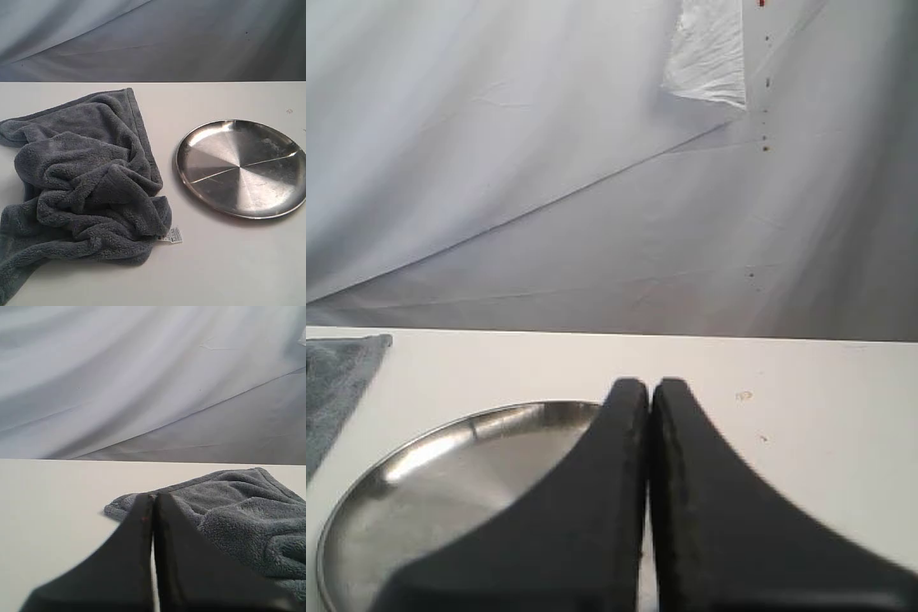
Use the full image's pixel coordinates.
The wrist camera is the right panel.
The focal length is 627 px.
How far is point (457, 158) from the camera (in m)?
1.183
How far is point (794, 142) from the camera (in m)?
1.196
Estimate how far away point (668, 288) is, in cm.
128.3
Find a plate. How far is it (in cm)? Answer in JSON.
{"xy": [426, 496], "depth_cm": 45.7}
